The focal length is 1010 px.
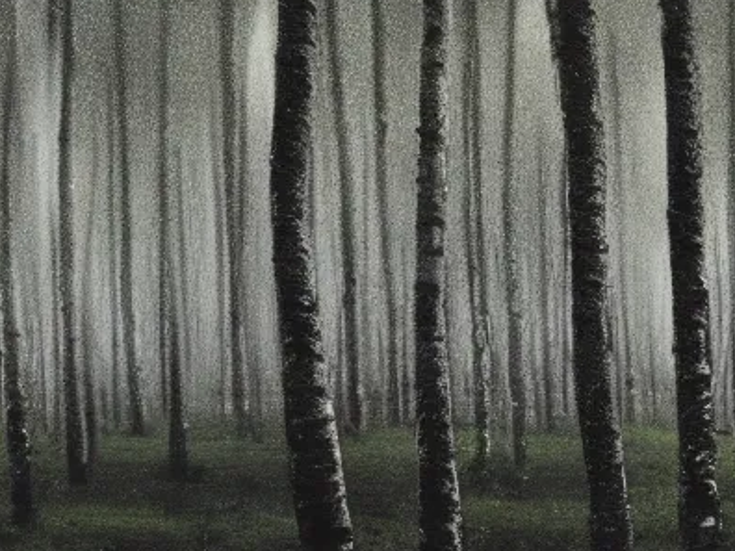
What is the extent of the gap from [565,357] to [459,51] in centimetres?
1775

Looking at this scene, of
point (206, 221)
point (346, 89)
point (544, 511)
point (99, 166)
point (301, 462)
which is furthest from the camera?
point (206, 221)

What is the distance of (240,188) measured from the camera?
24629mm

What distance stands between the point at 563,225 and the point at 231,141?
9678mm

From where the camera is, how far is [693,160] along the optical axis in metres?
10.4

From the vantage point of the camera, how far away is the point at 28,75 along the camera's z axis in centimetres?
2629

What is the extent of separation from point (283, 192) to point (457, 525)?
3.98 metres

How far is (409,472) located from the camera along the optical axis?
64.3 feet

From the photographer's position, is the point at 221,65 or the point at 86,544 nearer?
the point at 86,544

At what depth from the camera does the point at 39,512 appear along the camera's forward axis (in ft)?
48.4

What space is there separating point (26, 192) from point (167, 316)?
12.8m

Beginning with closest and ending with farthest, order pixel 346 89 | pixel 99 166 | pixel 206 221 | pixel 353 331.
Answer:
1. pixel 353 331
2. pixel 346 89
3. pixel 99 166
4. pixel 206 221

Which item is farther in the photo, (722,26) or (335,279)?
(335,279)

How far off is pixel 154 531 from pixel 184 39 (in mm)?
18090

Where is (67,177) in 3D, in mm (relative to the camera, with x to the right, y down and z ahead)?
(-5261, -1738, 17177)

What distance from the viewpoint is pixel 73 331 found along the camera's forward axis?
1662cm

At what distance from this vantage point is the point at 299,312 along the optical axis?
7.85 metres

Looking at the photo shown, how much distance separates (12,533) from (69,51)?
8283 millimetres

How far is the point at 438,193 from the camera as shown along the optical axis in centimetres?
1052

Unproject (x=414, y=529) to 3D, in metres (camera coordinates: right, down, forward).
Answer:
(0.61, 3.60, 14.70)

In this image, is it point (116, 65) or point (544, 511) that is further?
point (116, 65)

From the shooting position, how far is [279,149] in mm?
8071

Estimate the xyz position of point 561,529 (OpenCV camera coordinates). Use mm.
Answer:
(2582, 3502, 14678)
